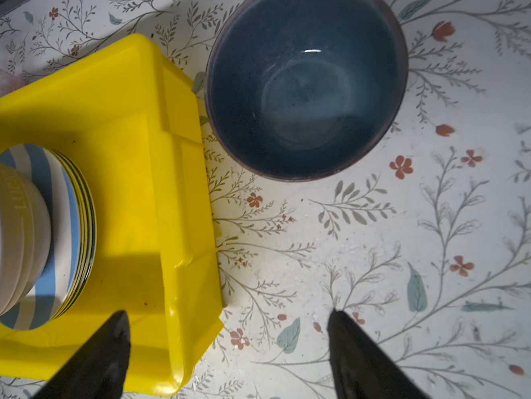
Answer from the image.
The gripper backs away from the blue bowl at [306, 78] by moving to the left.
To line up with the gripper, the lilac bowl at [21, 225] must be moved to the right in this image.
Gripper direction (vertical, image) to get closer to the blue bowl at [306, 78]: up.
